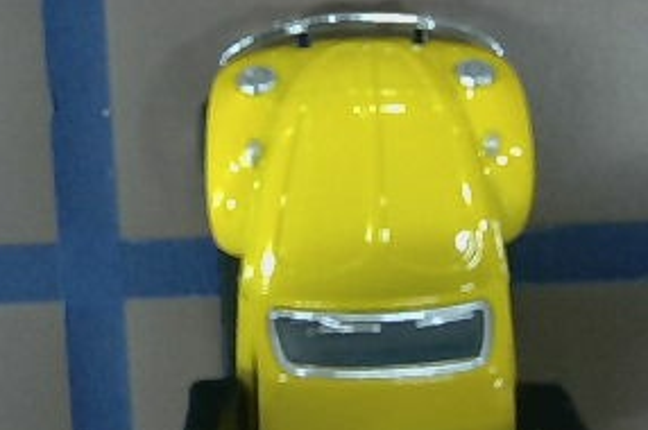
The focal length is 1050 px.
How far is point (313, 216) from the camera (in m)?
0.141
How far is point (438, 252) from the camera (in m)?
0.140
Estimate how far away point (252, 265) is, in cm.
14.3
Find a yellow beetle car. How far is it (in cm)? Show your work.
Position in the image: (368, 139)
Edge pixels: (236, 311), (508, 311)
Size in the image = 508 - 236 = 272 px
Physical size ~ 3.7 cm
Distance = focal length * physical size / size in the image = 1050 * 3.7 / 272 = 14.3 cm
